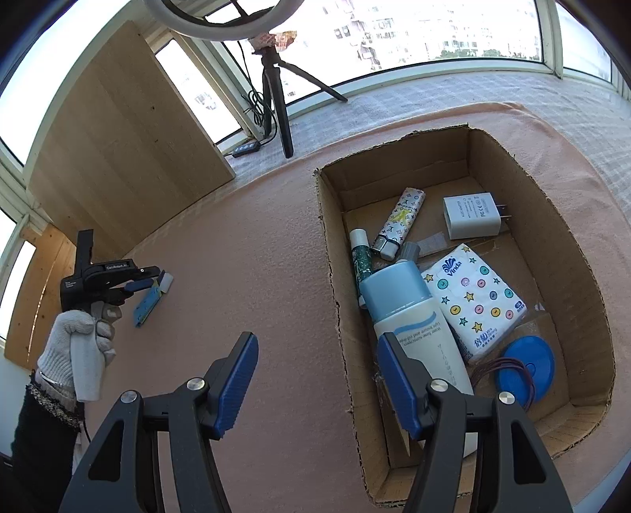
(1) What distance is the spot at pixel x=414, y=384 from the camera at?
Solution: 7.4 centimetres
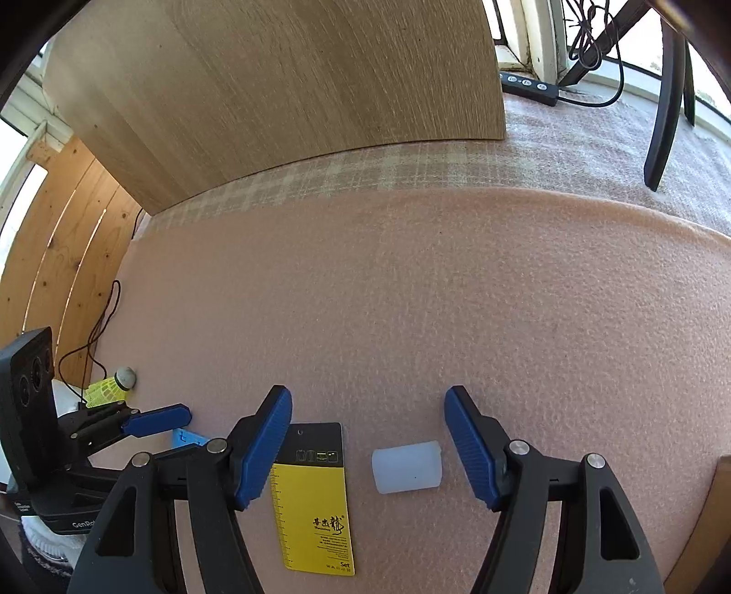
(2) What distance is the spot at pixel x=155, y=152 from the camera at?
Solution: 23.5 centimetres
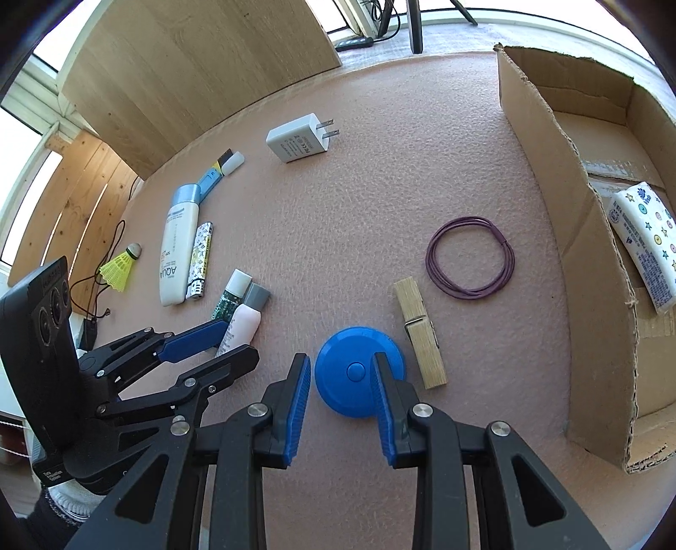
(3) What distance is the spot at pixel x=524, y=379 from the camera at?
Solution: 10.5 centimetres
